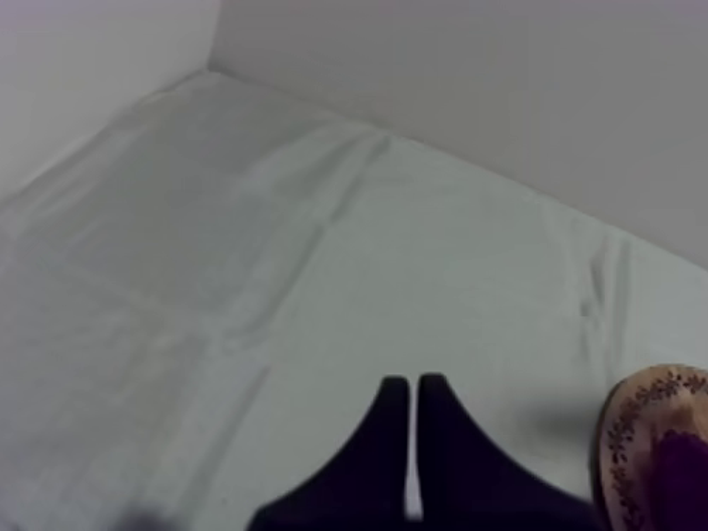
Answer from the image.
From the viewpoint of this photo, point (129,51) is 51.7cm away.
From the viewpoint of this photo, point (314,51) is 64.8cm away.
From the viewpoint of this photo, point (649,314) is 53.5cm away.
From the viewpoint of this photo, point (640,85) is 56.9cm away.
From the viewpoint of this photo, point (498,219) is 58.4cm away.
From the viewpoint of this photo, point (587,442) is 37.3cm away.
